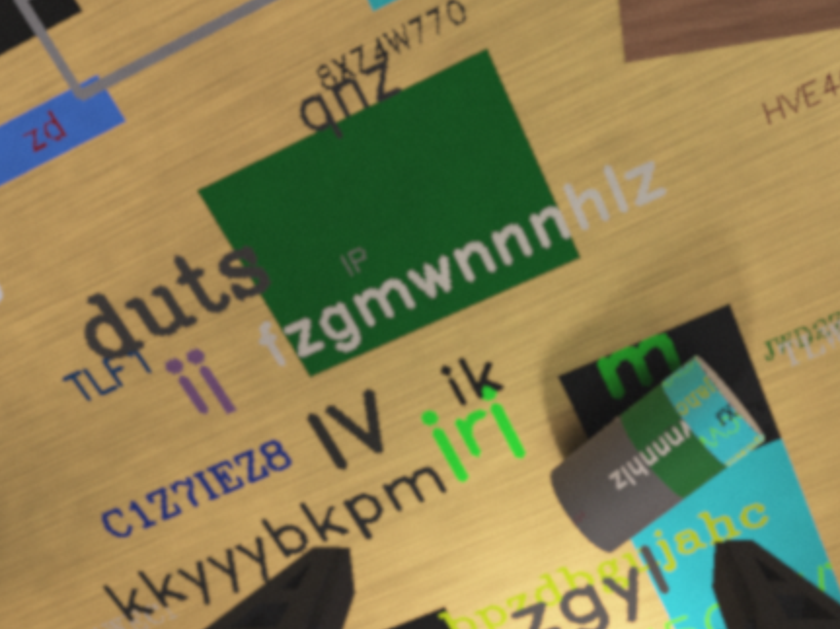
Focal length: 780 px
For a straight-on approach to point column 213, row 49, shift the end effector 9.1 centimetres to the left and 8.6 centimetres up.
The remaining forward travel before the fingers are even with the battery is 9.5 centimetres.
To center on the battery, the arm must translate right.
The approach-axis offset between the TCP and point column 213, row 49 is 12.2 centimetres.
